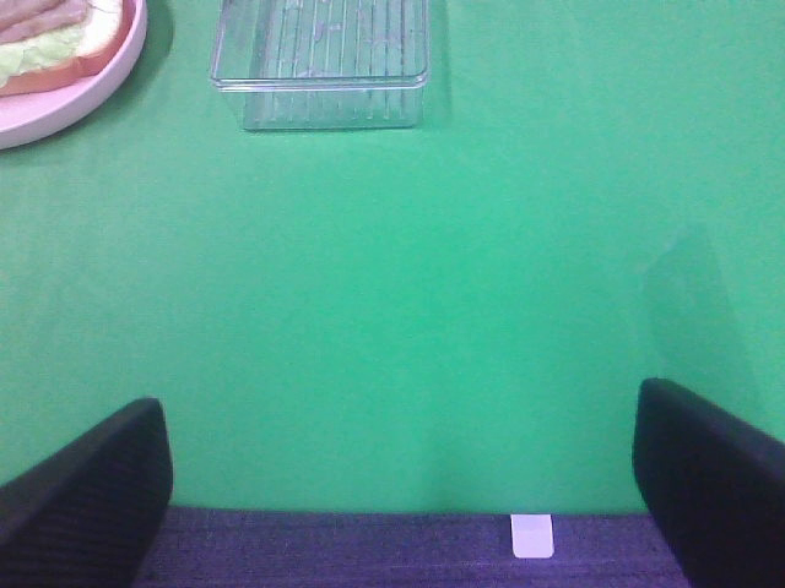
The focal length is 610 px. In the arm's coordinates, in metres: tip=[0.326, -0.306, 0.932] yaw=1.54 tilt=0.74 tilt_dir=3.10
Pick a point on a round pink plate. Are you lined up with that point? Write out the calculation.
Round pink plate: pixel (31, 116)
Going straight down, the gripper lands at: (379, 481)
Error right in the picture ≈ -0.217 m
Error up in the picture ≈ 0.217 m
Picture right, in the arm's axes = (cos(yaw), sin(yaw)) = (cos(1.54), sin(1.54)) = (0.031, 1.000)
Picture up, in the arm's axes = (-sin(yaw), cos(yaw)) = (-1.000, 0.031)
Move = error right × picture right + error up × picture up = -0.217 × (0.031, 1.000) + 0.217 × (-1.000, 0.031) = (-0.224, -0.210) m
New position = tip + move = (0.326, -0.306) + (-0.224, -0.210) = (0.102, -0.516) m
Length of the move = √((-0.224)² + (-0.210)²) = 0.307 m
Lined up (within 0.02 m)? 0.307 ≥ 0.02, so no
